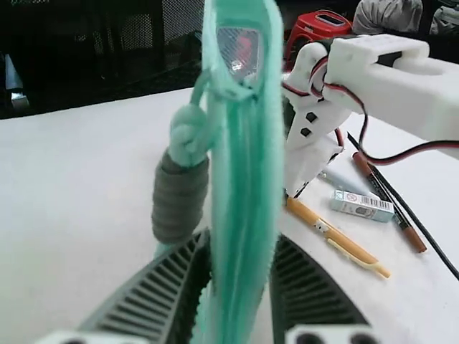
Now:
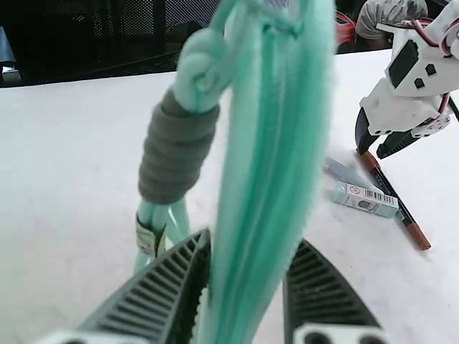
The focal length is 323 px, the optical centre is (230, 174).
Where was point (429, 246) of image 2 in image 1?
[425, 248]
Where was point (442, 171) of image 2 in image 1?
[437, 173]
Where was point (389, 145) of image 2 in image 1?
moved
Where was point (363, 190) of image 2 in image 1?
[360, 197]
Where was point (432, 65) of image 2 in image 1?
moved
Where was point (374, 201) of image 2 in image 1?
[371, 207]
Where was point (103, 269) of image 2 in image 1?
[119, 286]
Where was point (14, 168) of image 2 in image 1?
[31, 194]
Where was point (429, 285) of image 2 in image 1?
[425, 286]
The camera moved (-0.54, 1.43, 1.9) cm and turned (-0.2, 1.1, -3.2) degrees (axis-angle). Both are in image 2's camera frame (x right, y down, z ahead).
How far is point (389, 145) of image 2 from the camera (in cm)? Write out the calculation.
In image 1: it moved, so can't triangulate
Estimated depth ≈ 35.6 cm
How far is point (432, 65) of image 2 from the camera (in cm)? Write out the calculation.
In image 1: it moved, so can't triangulate
Estimated depth ≈ 26.5 cm
